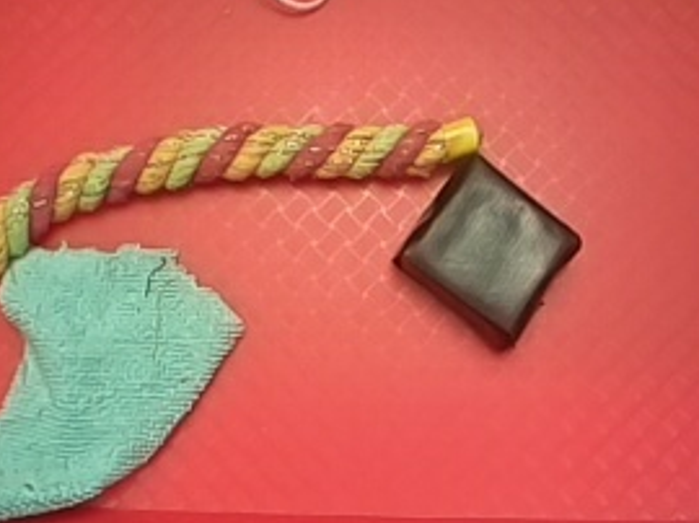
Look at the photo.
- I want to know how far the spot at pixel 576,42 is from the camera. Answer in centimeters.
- The distance from the camera to the spot at pixel 576,42 is 30.2 centimeters.
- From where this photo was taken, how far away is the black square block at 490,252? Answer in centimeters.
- The camera sees the black square block at 490,252 at a depth of 26.8 centimeters.
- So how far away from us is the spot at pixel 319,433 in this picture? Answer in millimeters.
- The spot at pixel 319,433 appears at a camera distance of 280 millimeters.
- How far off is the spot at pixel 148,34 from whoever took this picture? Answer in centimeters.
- The camera is separated from the spot at pixel 148,34 by 30.0 centimeters.
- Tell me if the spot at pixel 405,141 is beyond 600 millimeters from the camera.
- no
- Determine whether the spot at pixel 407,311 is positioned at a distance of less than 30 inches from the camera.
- yes
